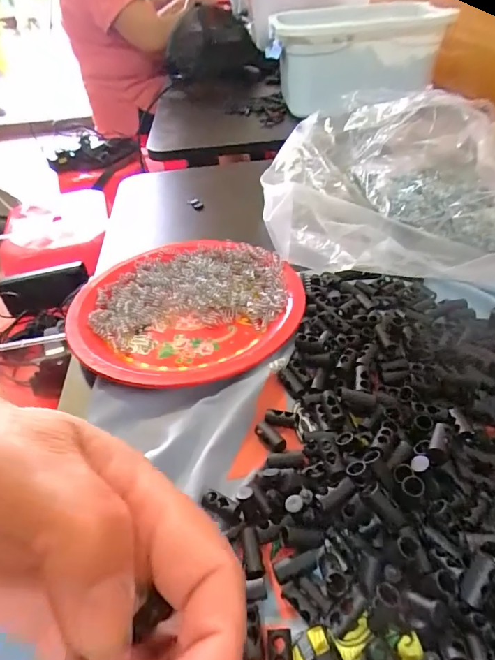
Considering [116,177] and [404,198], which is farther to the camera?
[116,177]

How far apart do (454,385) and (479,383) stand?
0.045 ft

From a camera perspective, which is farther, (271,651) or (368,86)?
(368,86)

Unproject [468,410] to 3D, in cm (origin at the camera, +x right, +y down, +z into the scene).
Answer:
(11.4, 4.1, 22.1)

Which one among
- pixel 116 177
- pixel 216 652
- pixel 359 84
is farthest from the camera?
pixel 116 177

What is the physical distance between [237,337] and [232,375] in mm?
47

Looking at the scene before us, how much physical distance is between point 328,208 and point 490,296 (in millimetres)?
167

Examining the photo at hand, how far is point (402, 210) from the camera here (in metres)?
0.38

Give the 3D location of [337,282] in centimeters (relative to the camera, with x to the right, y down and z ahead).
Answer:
(6.9, -3.7, 32.5)

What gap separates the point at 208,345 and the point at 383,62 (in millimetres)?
507

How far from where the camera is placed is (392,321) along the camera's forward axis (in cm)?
27.9

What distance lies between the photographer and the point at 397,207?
0.39 meters

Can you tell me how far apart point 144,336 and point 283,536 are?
16.4 cm

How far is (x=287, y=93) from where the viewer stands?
2.215 ft

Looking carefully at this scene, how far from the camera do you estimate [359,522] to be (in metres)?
0.19

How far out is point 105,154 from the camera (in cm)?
139.9

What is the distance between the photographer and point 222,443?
0.752ft

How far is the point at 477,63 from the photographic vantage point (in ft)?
2.24

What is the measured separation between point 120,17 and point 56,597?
5.957ft

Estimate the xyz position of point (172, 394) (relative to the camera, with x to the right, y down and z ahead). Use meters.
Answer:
(-0.044, 0.038, 0.249)

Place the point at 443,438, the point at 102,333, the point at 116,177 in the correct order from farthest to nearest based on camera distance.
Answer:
1. the point at 116,177
2. the point at 102,333
3. the point at 443,438

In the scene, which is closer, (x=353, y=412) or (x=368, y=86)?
(x=353, y=412)

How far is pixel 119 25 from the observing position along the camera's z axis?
1.50 metres
